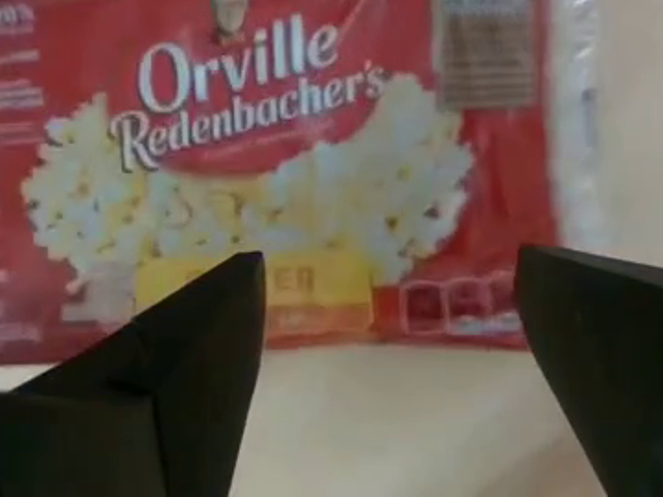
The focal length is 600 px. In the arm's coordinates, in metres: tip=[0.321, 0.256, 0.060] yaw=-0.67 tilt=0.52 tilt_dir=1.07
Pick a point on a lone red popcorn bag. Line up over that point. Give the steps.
Lone red popcorn bag: at (255, 137)
Where the gripper would land: (389, 273)
Offset right in the picture ≈ -0.038 m
Offset up in the picture ≈ 0.039 m
Picture right, in the arm's axes = (cos(yaw), sin(yaw)) = (cos(-0.67), sin(-0.67)) = (0.784, -0.621)
Picture up, in the arm's axes = (-sin(yaw), cos(yaw)) = (0.621, 0.784)
Move = offset right × picture right + offset up × picture up = -0.038 × (0.784, -0.621) + 0.039 × (0.621, 0.784) = (-0.006, 0.054) m
New position = tip + move = (0.321, 0.256) + (-0.006, 0.054) = (0.315, 0.310) m
Distance to move = √((-0.006)² + 0.054²) = 0.054 m
Already lined up (within 0.02 m)? 0.054 ≥ 0.02, so no
